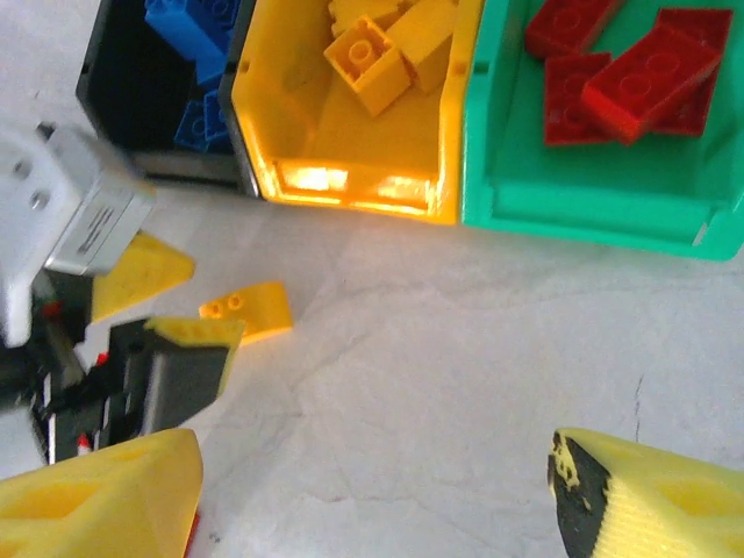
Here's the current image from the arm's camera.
Query: What's the minimum gripper opening that fits around the yellow brick @ (363, 55)? Answer in centimeters.
Result: 3.3 cm
Query: Is the yellow brick @ (363, 55) nearer the camera than the red lego @ (649, 81), or is it the reverse?
Result: The red lego
Query: gripper aperture needed for the red lego @ (649, 81)? Answer in centimeters.
Result: 3.5 cm
Query: Next: overall length of the yellow brick @ (363, 55). Answer in centimeters.
Result: 4.8 cm
Query: Taking depth into account, what's the distance between the red lego @ (649, 81) and the yellow brick @ (363, 55)? Answer in centimeters.
Result: 14.9 cm
Query: depth of the blue brick @ (181, 22)
Answer in centimeters.
Result: 27.6 cm
